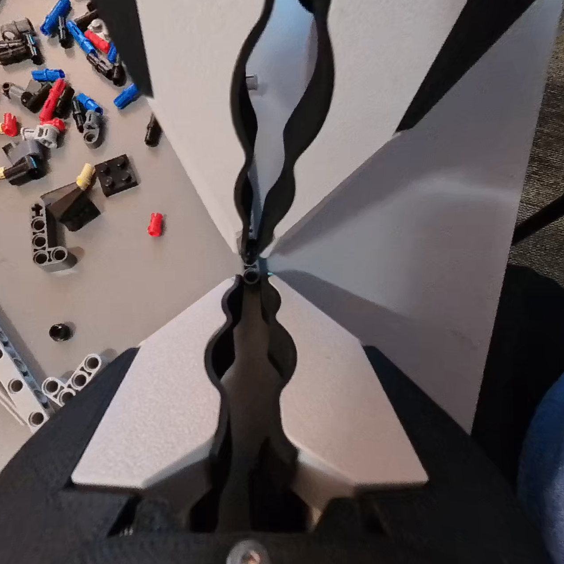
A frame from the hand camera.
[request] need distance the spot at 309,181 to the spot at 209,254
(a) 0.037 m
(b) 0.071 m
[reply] b
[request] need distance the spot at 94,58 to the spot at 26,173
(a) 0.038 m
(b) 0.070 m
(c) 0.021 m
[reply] b
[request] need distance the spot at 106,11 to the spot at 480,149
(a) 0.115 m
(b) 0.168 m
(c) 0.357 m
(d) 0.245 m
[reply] b
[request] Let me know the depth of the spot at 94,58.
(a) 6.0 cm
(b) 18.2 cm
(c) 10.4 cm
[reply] b
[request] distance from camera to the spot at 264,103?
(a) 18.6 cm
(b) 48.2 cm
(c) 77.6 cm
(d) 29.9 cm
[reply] a
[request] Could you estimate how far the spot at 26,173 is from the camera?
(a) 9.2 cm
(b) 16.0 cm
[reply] b
